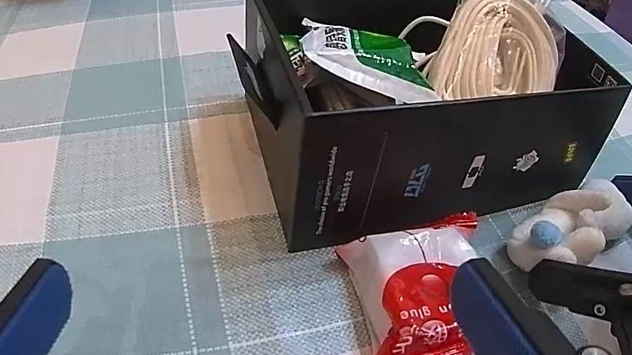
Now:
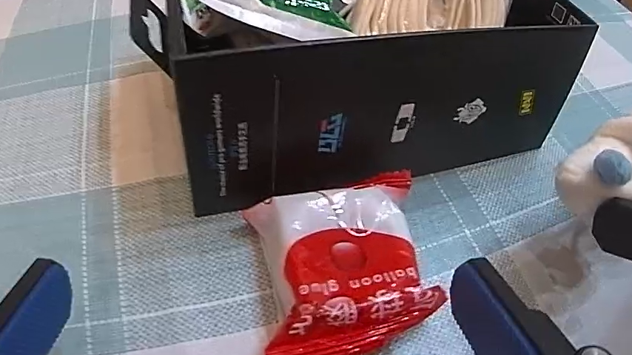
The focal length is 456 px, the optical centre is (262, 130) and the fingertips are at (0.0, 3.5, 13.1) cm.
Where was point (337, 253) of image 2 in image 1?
[426, 284]
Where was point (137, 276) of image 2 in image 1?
[240, 306]
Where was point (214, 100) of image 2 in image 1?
[332, 151]
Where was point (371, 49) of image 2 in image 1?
[460, 110]
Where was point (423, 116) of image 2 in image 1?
[490, 166]
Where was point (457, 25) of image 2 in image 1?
[517, 86]
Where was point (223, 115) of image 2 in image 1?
[335, 165]
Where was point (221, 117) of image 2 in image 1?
[334, 166]
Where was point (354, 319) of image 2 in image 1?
[445, 339]
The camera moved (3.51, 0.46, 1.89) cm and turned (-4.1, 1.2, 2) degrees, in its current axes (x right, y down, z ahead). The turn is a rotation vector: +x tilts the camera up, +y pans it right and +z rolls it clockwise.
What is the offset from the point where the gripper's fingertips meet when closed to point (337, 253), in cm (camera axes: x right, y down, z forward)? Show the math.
In image 1: (426, 284)
Lens distortion: too large to triangulate
Estimated depth ≈ 13.9 cm
Right of the camera ≈ 2.4 cm
Down from the camera ≈ 3.9 cm
Offset = (right, down, depth) − fingertips = (2.4, 3.9, 13.9) − (0.0, 3.5, 13.1) = (2.4, 0.4, 0.8) cm
Would the fingertips close on that exact spot? maybe
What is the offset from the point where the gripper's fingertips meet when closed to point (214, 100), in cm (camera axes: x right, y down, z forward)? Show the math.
In image 1: (332, 151)
Lens distortion: small
With the camera's turn undone = (332, 151) rotated by (4.1, -1.2, -2) degrees = (322, 116)
Disparity in x = 322 − 214 = 108 px
Pixels from centre = 322 − 262 = 60 px
Depth = (focal length × move right − pixels from centre × move ahead) / disparity = (456 × 3.51 − 60 × 1.89) / 108 = (1600.56 − 113.4) / 108 = 1487.16 / 108 = 13.8 cm
Right of the camera = (x − centre x) × depth / focal length = (214 − 262) × 13.8 / 456 = -1.5 cm
Down from the camera = (y − centre y) × depth / focal length = (100 − 130) × 13.8 / 456 = -0.9 cm
Offset = (right, down, depth) − fingertips = (-1.5, -0.9, 13.8) − (0.0, 3.5, 13.1) = (-1.5, -4.4, 0.7) cm
Would the fingertips close on that exact spot? no
